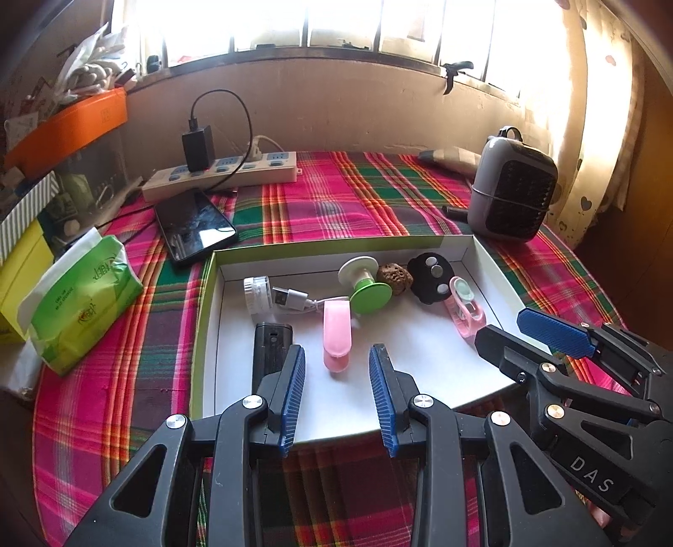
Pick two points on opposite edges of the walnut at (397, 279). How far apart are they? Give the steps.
True span ≈ 2.9 cm
Edge pixels: (382, 265), (408, 289)
Span in the image = sqrt((408 - 382)^2 + (289 - 265)^2) = 35 px
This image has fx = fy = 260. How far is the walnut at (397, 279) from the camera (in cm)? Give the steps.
Distance = focal length * true span / span in the image = 260 * 2.9 / 35 = 21.5 cm
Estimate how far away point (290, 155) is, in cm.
36.7
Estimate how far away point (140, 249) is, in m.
0.240
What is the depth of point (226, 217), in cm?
26.5
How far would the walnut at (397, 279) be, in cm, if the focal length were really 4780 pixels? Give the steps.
Distance = focal length * true span / span in the image = 4780 * 2.9 / 35 = 396.1 cm
